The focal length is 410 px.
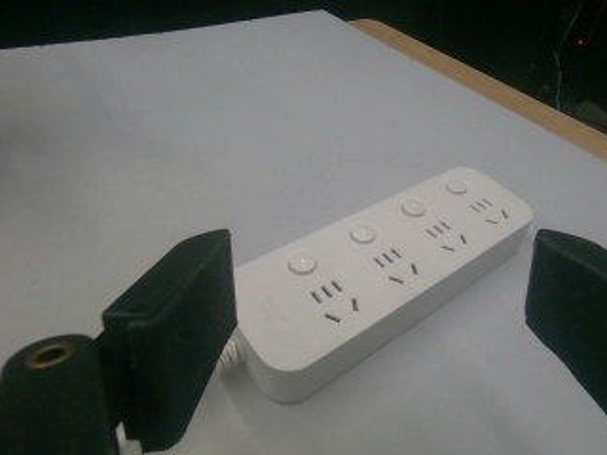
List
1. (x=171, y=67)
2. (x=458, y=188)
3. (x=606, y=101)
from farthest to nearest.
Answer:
(x=606, y=101), (x=171, y=67), (x=458, y=188)

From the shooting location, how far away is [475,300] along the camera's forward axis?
0.249 meters

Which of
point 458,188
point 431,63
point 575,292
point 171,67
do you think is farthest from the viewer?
point 431,63

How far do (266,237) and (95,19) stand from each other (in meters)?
0.457

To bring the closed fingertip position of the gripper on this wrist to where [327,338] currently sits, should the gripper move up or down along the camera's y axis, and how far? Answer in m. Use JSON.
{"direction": "down", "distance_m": 0.045}

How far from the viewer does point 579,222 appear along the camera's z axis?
0.305 metres

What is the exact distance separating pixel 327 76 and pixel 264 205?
23.5 centimetres

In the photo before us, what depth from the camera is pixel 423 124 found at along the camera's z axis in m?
0.403

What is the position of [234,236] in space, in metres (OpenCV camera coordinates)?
(-0.046, 0.006, 0.281)

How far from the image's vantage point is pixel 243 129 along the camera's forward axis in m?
0.378

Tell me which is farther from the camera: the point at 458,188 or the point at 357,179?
the point at 357,179

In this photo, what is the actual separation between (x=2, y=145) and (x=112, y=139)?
0.079m

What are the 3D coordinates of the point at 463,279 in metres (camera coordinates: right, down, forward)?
(0.096, 0.031, 0.240)

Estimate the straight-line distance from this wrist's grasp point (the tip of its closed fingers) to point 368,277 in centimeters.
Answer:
11.0

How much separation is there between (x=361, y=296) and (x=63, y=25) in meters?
0.549

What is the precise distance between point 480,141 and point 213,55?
320 mm

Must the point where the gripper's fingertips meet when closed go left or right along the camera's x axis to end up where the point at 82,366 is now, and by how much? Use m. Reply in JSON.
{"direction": "left", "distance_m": 0.049}

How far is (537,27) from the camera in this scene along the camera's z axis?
1717 millimetres

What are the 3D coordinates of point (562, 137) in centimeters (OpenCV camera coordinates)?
(28.0, -9.7, 42.2)

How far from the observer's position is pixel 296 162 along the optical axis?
0.345 metres

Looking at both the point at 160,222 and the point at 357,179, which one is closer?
the point at 160,222

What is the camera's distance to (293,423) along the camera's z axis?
0.637ft

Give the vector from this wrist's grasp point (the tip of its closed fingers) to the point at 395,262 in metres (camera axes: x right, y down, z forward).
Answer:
(0.033, 0.013, 0.115)

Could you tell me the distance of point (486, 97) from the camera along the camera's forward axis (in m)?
0.477

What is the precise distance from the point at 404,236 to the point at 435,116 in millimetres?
223

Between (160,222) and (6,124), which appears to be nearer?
(160,222)

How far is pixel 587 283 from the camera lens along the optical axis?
0.247ft
